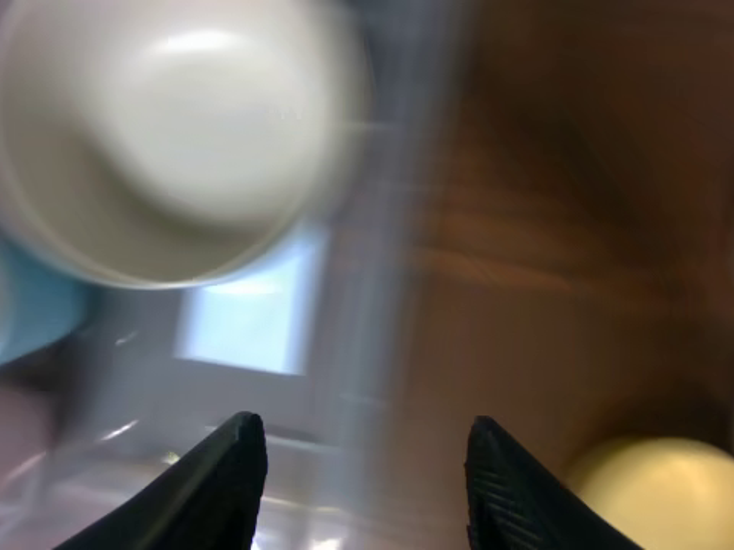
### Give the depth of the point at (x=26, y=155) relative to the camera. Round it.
Approximately 10 in

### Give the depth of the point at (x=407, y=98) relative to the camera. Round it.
Approximately 13 in

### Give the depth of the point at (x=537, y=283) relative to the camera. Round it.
Approximately 13 in

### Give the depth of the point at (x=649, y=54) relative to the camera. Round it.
Approximately 13 in

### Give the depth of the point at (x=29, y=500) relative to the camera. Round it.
Approximately 12 in

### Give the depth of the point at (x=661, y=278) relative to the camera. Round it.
Approximately 13 in

